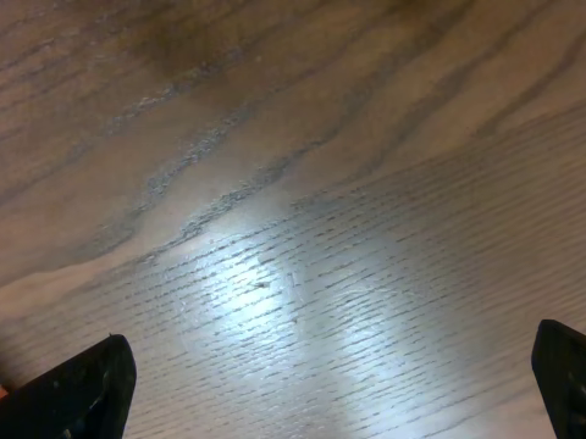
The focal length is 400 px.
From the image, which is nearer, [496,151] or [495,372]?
[496,151]

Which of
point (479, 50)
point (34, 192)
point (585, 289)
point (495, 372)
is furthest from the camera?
point (495, 372)

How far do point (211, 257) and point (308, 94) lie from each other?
0.265ft

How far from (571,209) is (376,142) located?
9.7 cm

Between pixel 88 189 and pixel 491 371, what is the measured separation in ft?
0.709

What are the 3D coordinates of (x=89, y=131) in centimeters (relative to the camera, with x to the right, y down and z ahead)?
(-7.6, -3.3, 15.4)

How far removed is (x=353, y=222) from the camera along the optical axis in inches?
6.70

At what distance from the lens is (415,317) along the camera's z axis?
192mm

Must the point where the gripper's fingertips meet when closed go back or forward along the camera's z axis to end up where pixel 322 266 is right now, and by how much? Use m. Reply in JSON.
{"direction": "forward", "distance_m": 0.084}

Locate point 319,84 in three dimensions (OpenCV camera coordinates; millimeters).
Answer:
(10, -50, 147)

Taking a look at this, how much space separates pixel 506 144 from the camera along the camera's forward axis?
0.513 ft

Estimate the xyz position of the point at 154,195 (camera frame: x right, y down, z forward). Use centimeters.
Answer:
(-5.6, -1.0, 16.5)

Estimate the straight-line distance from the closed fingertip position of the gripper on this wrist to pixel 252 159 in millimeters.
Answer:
90

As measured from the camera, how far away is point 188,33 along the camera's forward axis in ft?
0.460

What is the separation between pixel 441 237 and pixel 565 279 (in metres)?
0.072

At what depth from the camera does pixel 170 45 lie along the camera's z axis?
0.466ft

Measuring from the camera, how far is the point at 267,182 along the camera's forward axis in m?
0.162

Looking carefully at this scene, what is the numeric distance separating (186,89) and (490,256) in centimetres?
14.9

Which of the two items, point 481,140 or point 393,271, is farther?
point 393,271

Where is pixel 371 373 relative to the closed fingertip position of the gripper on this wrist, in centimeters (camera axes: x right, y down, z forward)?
(3.4, 4.7, 11.1)

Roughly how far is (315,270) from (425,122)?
79mm

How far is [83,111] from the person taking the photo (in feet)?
0.496

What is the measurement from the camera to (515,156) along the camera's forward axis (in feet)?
0.520

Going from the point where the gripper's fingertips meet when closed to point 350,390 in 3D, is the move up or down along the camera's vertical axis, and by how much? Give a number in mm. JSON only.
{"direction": "down", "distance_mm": 58}

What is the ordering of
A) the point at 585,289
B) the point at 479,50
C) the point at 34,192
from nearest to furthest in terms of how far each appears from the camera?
the point at 479,50
the point at 34,192
the point at 585,289

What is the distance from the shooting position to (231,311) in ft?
0.618

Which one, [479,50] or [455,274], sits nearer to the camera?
[479,50]
